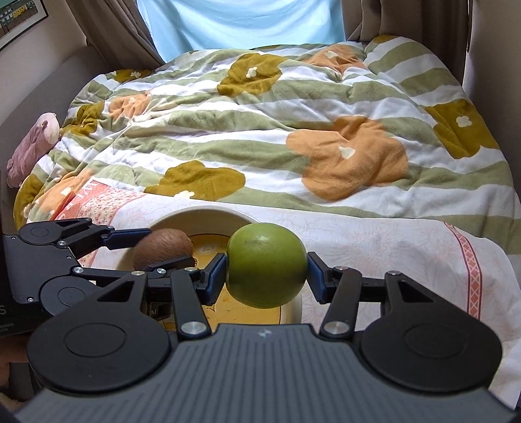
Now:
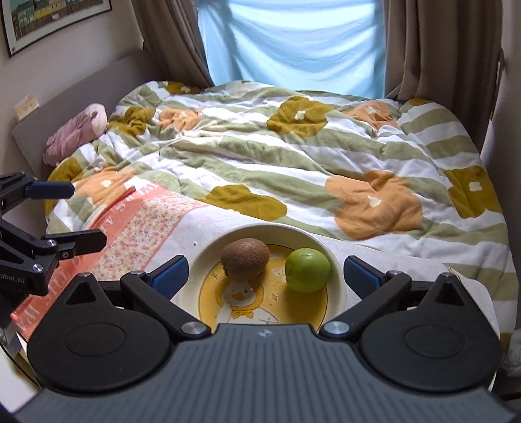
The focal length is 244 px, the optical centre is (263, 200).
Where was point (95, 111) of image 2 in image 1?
[45, 121]
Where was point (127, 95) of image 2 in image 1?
[77, 96]
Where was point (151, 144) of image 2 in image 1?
[105, 139]
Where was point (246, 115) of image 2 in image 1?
[195, 85]
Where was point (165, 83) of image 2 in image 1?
[114, 73]
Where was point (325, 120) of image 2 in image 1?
[279, 72]
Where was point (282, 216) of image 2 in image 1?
[240, 187]
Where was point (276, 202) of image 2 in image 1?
[232, 173]
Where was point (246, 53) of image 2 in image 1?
[192, 23]
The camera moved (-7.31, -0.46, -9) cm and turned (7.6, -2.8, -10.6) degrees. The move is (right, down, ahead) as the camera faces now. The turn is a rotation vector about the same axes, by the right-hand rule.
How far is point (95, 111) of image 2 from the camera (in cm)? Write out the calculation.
Same point in image 1: (45, 121)
Lens distortion: too large to triangulate
Depth ≈ 93.9 cm
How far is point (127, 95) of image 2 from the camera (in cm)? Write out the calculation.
Same point in image 1: (77, 96)
Lens distortion: too large to triangulate
Depth ≈ 121.0 cm
